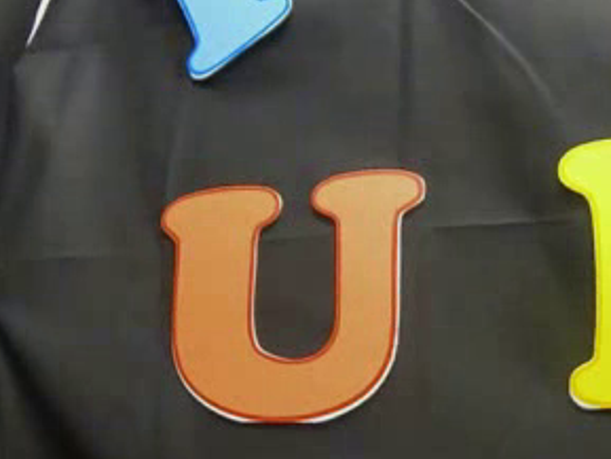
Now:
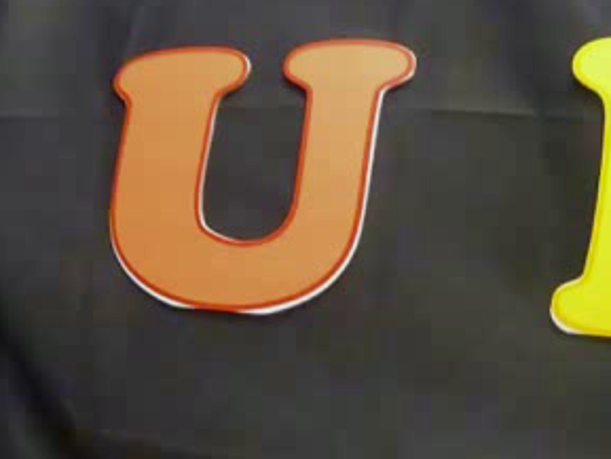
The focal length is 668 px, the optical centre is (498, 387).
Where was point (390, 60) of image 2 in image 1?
[403, 186]
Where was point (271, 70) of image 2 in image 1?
[301, 204]
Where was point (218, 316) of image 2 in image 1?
[279, 427]
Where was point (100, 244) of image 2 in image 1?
[164, 371]
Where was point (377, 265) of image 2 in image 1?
[415, 369]
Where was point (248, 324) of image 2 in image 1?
[306, 432]
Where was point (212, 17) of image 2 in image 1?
[239, 156]
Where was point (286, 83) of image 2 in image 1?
[315, 215]
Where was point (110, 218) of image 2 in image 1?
[172, 347]
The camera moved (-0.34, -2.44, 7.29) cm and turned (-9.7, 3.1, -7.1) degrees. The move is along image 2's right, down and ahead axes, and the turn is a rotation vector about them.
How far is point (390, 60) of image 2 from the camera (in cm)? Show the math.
In image 1: (403, 186)
Lens distortion: too large to triangulate
Estimated depth ~ 47.6 cm
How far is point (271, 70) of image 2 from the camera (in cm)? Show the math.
In image 1: (301, 204)
Lens distortion: too large to triangulate
Estimated depth ~ 48.2 cm
